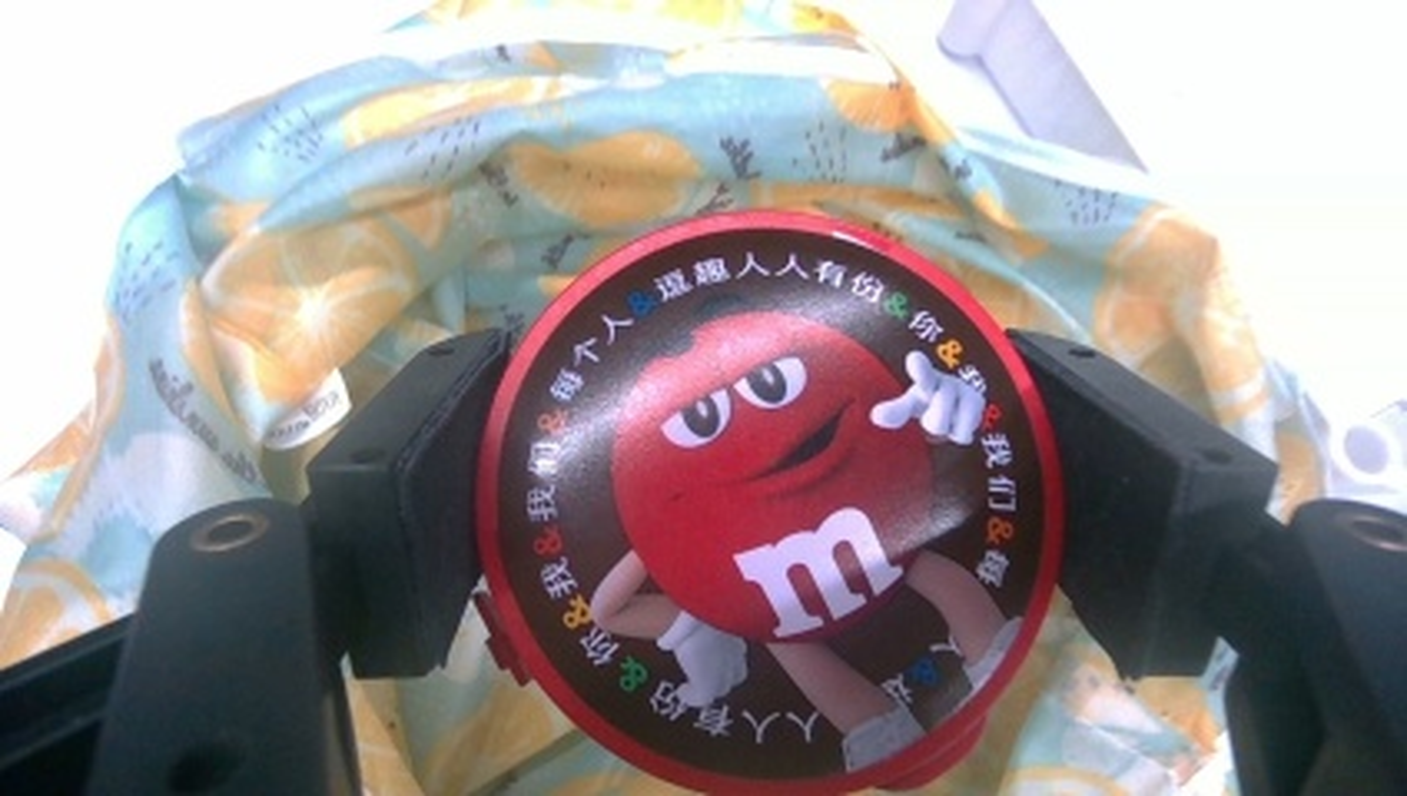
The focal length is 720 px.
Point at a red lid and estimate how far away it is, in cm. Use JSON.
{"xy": [768, 525], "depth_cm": 8.5}
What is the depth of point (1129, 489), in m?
0.078
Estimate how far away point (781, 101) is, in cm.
16.2
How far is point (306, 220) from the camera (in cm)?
14.7
